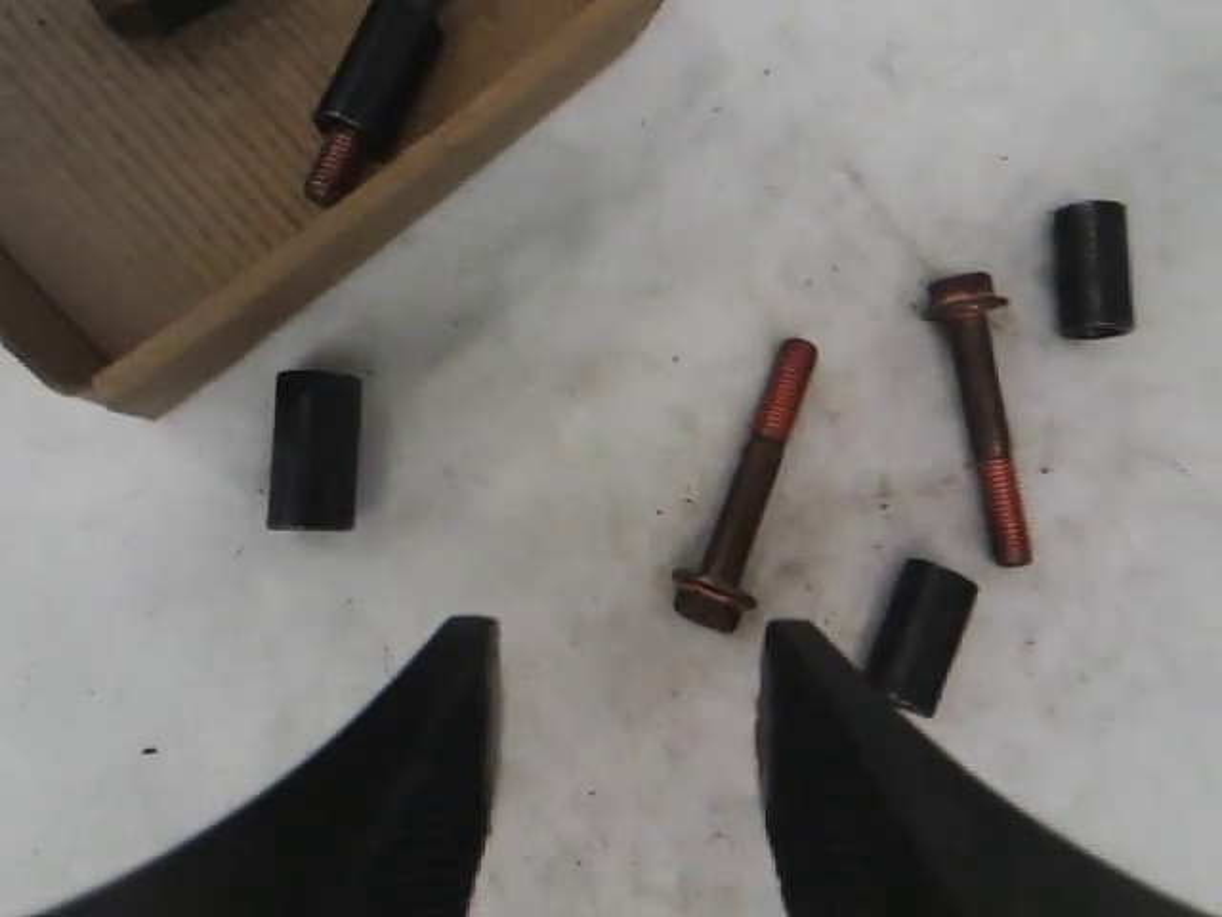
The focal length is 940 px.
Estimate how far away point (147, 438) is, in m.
0.208
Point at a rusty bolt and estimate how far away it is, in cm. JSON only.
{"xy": [961, 300], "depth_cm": 24.1}
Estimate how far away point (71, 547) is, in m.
0.201
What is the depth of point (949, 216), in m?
0.259
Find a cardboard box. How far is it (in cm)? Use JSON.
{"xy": [163, 239], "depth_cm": 21.4}
